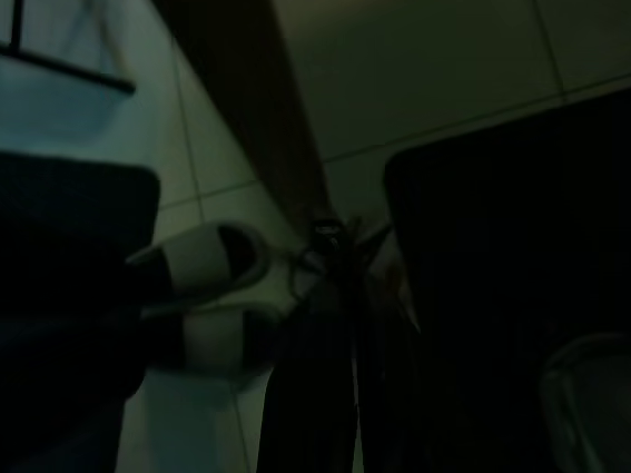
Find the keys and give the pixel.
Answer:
(332, 234)

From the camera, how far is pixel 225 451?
2.357ft

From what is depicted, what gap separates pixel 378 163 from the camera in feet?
2.213

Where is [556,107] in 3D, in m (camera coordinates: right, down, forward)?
(0.338, -0.181, 0.618)

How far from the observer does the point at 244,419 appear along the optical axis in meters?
0.712

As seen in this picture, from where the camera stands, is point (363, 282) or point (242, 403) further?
point (242, 403)

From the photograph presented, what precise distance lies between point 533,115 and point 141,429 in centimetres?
81.0

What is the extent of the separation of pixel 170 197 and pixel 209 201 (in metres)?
0.080

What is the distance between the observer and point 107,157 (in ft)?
2.821

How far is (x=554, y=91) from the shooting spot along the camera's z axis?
0.623 meters

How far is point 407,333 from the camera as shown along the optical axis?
0.258 feet

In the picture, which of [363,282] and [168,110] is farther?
[168,110]

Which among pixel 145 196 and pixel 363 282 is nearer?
pixel 363 282

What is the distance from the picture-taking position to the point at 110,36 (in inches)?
34.86

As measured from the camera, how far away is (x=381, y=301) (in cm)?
8.8

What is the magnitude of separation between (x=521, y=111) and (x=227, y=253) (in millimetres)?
466

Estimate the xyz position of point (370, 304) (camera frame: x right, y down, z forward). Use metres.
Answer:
(0.011, 0.013, 0.086)

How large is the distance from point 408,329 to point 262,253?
0.597m
